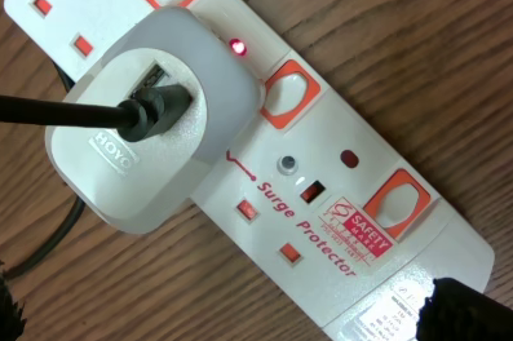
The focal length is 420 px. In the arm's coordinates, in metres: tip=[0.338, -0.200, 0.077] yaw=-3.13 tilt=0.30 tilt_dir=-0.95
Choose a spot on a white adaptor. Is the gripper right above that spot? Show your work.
White adaptor: at (310, 191)
Where the gripper would land: (256, 212)
Gap right in the picture ≈ 0.018 m
Gap up in the picture ≈ 0.010 m
Picture right, in the arm's axes = (cos(yaw), sin(yaw)) = (cos(-3.13), sin(-3.13)) = (-1.000, -0.012)
Picture up, in the arm's axes = (-sin(yaw), cos(yaw)) = (0.012, -1.000)
Move = gap right × picture right + gap up × picture up = 0.018 × (-1.000, -0.012) + 0.010 × (0.012, -1.000) = (-0.018, -0.010) m
Target = tip + move = (0.338, -0.200) + (-0.018, -0.010) = (0.320, -0.210) m
Distance to move = √((-0.018)² + (-0.010)²) = 0.021 m
Lined up (within 0.02 m)? 0.021 ≥ 0.02, so no
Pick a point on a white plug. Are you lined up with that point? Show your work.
White plug: at (135, 178)
Where the gripper would land: (256, 212)
Gap right in the picture ≈ -0.032 m
Gap up in the picture ≈ 0.020 m
Picture right, in the arm's axes = (cos(yaw), sin(yaw)) = (cos(-3.13), sin(-3.13)) = (-1.000, -0.012)
Picture up, in the arm's axes = (-sin(yaw), cos(yaw)) = (0.012, -1.000)
Move = gap right × picture right + gap up × picture up = -0.032 × (-1.000, -0.012) + 0.020 × (0.012, -1.000) = (0.032, -0.020) m
Target = tip + move = (0.338, -0.200) + (0.032, -0.020) = (0.370, -0.220) m
Distance to move = √(0.032² + (-0.020)²) = 0.038 m
Lined up (within 0.02 m)? 0.038 ≥ 0.02, so no
